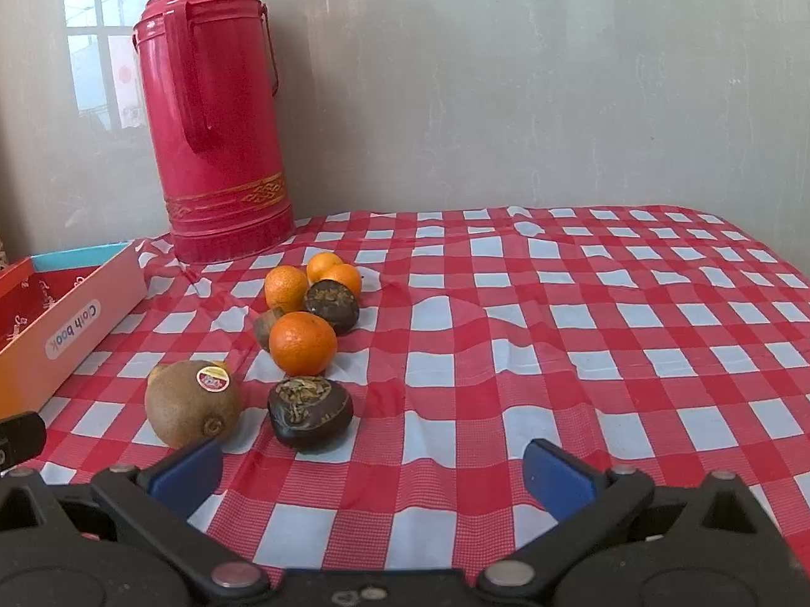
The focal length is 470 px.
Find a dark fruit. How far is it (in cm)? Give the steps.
Pixel: (332, 301)
Endpoints: (311, 286), (356, 322)
Apparent span = √((356 - 311)² + (322 - 286)²) = 58 px
Actual span ≈ 4.1 cm
Distance from the camera = focal length · actual span / apparent span = 470 · 4.1 / 58 = 33.2 cm
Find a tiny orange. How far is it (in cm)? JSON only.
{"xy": [322, 262], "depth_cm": 37.6}
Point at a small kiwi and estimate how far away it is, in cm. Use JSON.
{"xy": [194, 397], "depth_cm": 21.9}
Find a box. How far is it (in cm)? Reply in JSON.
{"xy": [35, 301], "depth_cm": 42.5}
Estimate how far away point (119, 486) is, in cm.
7.7
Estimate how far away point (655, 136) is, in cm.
47.9
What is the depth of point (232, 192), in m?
0.45
